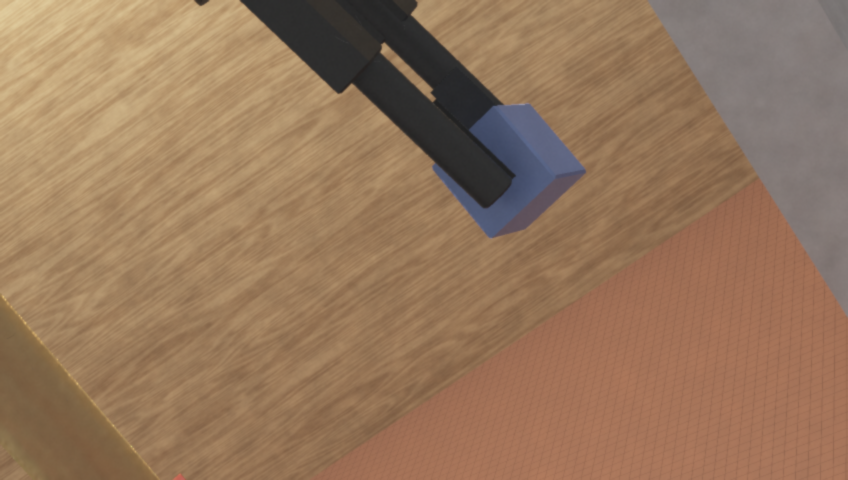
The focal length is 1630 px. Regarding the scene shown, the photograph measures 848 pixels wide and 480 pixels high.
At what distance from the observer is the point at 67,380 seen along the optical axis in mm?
1123

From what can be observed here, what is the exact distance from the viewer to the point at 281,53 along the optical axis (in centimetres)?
346.2

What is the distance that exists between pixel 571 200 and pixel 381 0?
118.28 inches

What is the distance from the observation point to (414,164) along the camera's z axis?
3572 millimetres

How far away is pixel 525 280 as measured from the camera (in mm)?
3687

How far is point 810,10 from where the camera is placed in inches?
81.51

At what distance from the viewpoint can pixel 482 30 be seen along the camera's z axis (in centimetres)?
349.4

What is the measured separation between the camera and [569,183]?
644 mm

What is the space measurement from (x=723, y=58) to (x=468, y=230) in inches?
60.93

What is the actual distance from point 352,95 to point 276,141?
0.192 m

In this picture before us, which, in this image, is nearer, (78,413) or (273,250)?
(78,413)

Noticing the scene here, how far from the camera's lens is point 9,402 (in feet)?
3.577

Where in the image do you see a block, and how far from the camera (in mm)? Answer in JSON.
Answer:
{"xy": [529, 164], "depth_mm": 619}

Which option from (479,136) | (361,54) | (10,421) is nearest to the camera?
(361,54)

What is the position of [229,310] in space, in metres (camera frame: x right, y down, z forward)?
(-0.432, 0.157, 3.631)

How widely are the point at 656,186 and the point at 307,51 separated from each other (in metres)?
3.112

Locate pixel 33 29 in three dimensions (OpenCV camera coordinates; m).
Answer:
(-0.810, -0.437, 3.389)

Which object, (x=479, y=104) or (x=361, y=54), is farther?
(x=479, y=104)
